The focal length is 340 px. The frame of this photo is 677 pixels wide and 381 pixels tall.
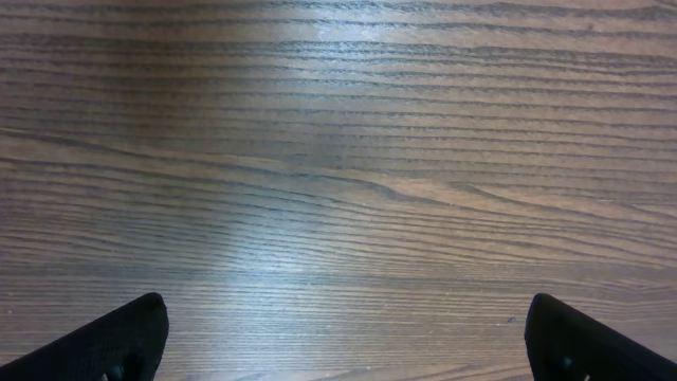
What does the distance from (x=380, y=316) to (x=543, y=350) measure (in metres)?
0.176

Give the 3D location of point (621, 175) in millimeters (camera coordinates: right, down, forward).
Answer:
(198, -11, 239)

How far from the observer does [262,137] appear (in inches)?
7.07

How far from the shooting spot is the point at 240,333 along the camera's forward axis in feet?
0.758

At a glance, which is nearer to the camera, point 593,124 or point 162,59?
point 162,59

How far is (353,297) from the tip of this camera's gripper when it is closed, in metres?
0.148

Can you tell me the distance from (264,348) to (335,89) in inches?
7.18

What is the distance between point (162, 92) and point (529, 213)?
0.236 meters

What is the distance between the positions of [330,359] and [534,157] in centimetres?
20.2

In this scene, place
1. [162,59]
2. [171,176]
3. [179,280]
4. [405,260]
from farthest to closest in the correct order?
[405,260], [179,280], [171,176], [162,59]

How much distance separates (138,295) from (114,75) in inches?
4.97

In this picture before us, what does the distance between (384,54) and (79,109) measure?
148 millimetres

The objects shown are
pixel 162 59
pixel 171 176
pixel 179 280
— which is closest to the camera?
pixel 162 59

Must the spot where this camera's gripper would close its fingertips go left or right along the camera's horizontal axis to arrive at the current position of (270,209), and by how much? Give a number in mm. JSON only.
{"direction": "left", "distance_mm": 39}

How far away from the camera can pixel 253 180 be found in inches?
7.42

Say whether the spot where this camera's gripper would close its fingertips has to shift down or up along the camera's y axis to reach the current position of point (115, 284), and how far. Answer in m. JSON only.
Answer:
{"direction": "down", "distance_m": 0.020}

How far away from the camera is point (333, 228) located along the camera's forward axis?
0.691 ft

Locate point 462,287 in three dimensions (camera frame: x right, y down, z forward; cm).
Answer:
(9.1, 7.1, 25.4)

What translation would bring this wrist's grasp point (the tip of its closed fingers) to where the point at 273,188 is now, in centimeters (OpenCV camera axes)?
(-3.6, -3.5, 9.8)

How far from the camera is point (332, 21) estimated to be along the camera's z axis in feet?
0.536

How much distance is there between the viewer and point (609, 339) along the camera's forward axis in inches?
2.72

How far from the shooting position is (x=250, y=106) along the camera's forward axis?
17.2 centimetres

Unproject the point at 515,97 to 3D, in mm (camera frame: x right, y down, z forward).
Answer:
(102, -54, 199)

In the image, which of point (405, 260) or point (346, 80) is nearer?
point (346, 80)

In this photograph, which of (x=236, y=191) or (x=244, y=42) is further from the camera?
(x=236, y=191)

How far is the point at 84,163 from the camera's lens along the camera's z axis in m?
0.168

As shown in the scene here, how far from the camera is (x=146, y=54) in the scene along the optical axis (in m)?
0.154
